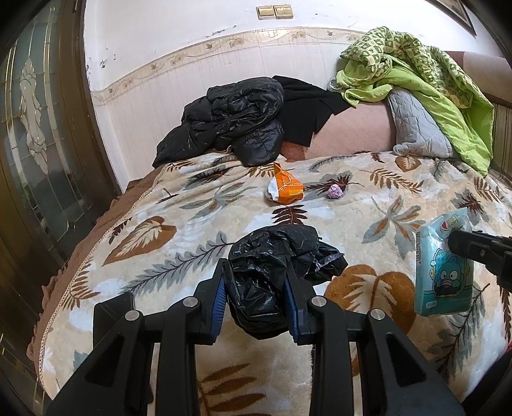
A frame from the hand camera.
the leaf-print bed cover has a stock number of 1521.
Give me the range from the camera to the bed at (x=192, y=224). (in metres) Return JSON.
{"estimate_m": 0.366}
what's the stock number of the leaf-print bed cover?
1521
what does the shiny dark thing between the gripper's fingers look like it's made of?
thin black plastic
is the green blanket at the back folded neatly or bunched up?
it's bunched up in a loose heap.
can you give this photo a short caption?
a robot gripper reaches over a leaf-patterned bed with some crumpled wrappers and bags on it.
